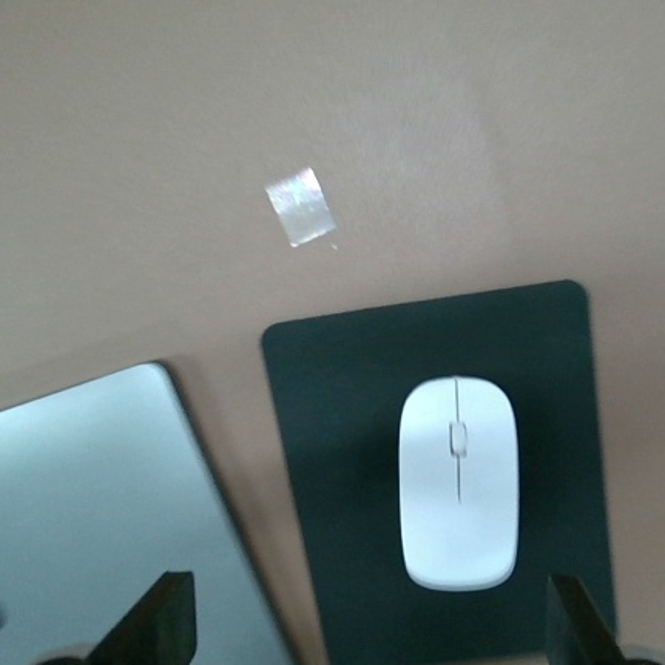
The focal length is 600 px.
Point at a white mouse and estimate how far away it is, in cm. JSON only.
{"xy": [459, 448], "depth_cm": 29.9}
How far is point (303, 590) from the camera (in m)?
0.33
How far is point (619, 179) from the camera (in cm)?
27.7
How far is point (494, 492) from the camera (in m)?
0.30
